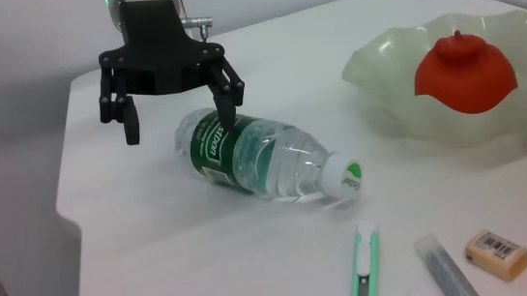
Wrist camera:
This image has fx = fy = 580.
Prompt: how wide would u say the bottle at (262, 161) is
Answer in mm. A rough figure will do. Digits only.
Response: 61

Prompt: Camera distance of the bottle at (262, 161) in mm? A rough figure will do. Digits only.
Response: 461

